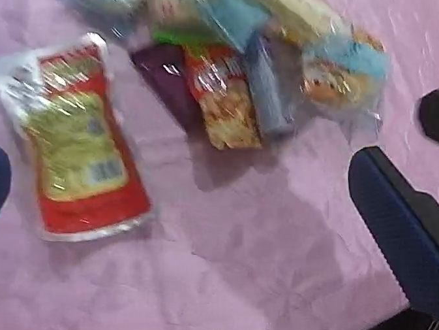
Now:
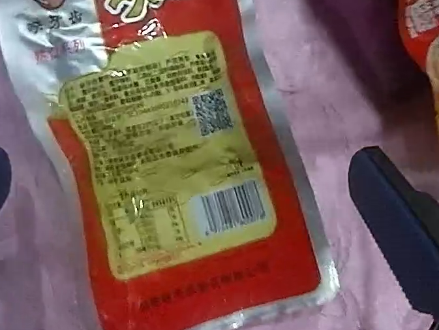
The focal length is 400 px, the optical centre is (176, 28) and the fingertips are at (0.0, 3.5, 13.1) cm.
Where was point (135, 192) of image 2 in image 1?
[60, 162]
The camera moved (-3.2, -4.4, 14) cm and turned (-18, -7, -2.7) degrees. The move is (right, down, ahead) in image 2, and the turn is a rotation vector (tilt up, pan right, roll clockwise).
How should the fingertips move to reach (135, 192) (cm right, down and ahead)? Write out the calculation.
Match in image 1: (60, 162)
Lens distortion: large, but it mostly cancels out here
Corrected for the turn = (60, 162) rotated by (18, 7, 2.7) degrees = (113, 26)
Disparity in y = 26 - 192 = -166 px
Pixels from centre = 26 - 28 = -2 px
Depth = (focal length * move down - pixels from centre * move ahead) / disparity = (400 * (-4.4) - (-2) * 14) / (-166) = (-1760 - (-28)) / (-166) = -1732 / (-166) = 10.4 cm
Right of the camera: about -1.1 cm
Down from the camera: about 4.5 cm
Offset = (right, down, depth) - fingertips = (-1.1, 4.5, 10.4) - (0.0, 3.5, 13.1) = (-1.1, 1.0, -2.7) cm
Would the fingertips close on that exact spot? maybe
